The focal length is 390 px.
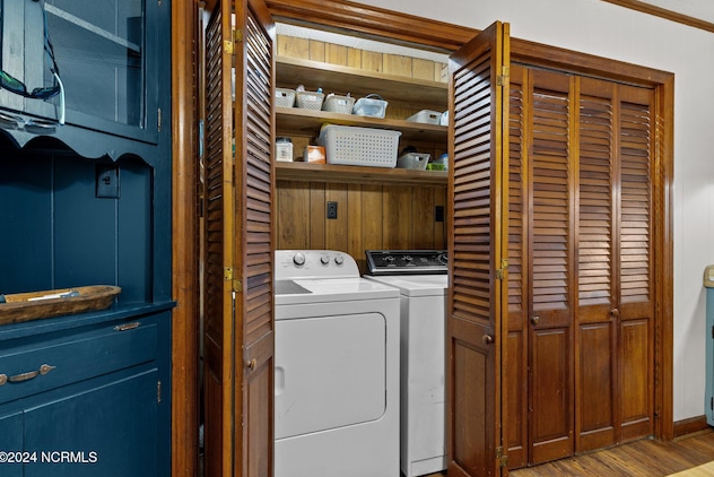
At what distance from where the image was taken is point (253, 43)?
124 cm

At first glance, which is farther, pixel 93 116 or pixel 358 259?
pixel 358 259

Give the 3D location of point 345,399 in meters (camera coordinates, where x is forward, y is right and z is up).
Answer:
(1.67, -0.05, -0.69)

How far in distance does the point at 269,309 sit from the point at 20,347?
26.8 inches

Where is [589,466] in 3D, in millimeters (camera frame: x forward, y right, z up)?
(1969, 1184, -1161)

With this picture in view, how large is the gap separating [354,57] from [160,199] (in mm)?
1646

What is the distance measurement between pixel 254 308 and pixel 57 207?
29.5 inches

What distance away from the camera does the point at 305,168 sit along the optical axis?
2070 mm

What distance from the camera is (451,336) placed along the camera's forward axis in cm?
181

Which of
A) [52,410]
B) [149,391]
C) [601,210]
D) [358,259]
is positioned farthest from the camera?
[358,259]

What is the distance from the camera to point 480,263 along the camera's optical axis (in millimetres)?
1603

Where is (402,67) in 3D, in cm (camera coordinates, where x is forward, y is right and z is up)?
(258, 31, 114)

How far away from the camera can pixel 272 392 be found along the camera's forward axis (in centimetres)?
144

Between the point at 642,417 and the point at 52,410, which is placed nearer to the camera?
the point at 52,410

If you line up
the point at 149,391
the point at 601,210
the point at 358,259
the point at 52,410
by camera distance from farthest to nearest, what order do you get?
the point at 358,259
the point at 601,210
the point at 149,391
the point at 52,410

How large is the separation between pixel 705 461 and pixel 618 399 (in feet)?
1.69

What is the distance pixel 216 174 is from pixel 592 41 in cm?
210

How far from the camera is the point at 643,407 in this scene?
2.23m

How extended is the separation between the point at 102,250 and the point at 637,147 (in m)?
2.66

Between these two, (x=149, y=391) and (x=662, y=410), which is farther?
(x=662, y=410)

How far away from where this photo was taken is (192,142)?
4.65ft

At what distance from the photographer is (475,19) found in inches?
72.6

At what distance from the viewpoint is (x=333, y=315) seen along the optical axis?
164 cm
